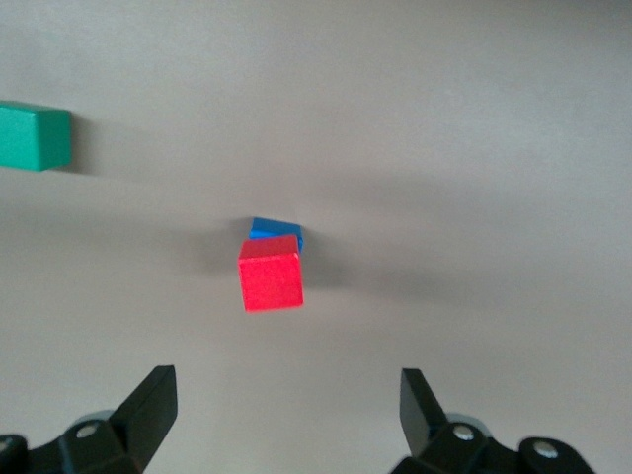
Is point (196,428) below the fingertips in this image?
Yep.

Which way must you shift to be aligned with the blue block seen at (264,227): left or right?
Left.

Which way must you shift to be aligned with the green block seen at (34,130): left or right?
Left.

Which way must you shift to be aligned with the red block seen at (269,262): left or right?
Left.

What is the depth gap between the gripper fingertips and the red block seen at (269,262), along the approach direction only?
15.9 cm.

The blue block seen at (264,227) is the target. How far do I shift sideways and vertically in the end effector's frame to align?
4.1 cm left, 4.5 cm up.

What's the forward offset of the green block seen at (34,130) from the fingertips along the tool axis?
15.9 cm.

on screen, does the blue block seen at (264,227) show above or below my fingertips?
Above.

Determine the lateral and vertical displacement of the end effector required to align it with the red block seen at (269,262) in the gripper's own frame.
2.9 cm left, 2.2 cm up.

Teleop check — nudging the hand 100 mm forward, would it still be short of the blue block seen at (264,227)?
Yep.

